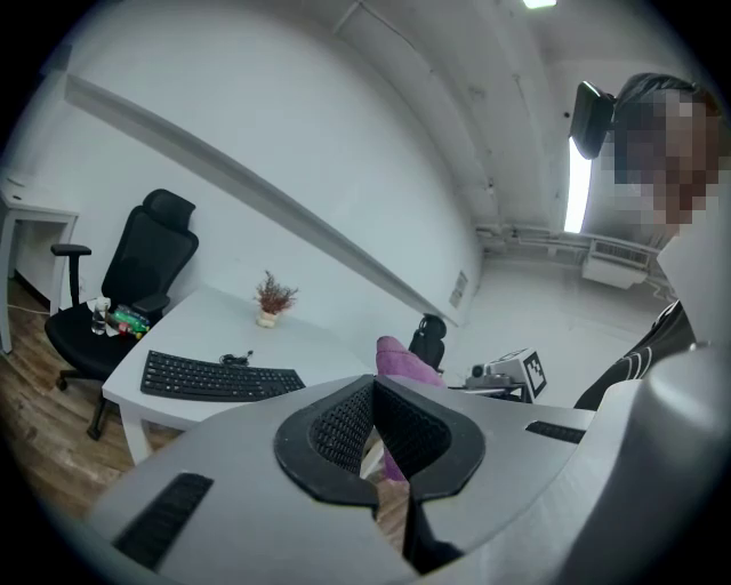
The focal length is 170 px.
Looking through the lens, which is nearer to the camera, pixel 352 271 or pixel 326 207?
pixel 326 207

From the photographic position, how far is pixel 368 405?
9.1 cm

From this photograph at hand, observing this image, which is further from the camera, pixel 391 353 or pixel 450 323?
pixel 450 323

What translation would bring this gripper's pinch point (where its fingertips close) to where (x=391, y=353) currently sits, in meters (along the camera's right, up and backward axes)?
(0.016, -0.017, -0.080)

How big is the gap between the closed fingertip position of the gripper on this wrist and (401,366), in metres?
0.08

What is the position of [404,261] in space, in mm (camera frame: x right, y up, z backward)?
(338, 296, -1633)

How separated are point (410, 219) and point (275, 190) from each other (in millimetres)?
1179

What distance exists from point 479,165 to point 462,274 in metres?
1.56

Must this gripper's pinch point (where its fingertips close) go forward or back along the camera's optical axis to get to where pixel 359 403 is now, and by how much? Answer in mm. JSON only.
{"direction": "back", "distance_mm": 27}

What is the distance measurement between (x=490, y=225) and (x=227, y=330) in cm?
325.0

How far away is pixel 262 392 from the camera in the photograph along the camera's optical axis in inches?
14.43

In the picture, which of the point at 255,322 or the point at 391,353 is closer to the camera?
the point at 391,353

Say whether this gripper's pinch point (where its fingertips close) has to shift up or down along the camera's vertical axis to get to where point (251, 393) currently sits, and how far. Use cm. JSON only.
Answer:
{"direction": "down", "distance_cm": 20.0}

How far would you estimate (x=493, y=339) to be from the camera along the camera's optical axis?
252.8 centimetres

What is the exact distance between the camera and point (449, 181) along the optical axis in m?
1.84

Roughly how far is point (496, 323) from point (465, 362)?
870mm

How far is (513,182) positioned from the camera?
1.56 metres

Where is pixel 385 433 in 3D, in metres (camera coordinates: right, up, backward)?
(0.010, -0.087, -0.088)

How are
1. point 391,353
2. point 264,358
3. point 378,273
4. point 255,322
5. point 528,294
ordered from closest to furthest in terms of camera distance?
1. point 391,353
2. point 264,358
3. point 255,322
4. point 378,273
5. point 528,294

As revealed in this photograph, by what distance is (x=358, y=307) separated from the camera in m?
1.58

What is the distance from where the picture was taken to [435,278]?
2.04 m

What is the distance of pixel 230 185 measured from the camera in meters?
0.80

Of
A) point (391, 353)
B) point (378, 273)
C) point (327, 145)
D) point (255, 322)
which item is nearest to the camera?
point (391, 353)

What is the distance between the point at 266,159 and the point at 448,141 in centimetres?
182.9

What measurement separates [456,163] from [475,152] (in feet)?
1.01

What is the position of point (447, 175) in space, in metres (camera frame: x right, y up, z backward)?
(0.952, 1.436, -1.790)

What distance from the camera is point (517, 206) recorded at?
1827 mm
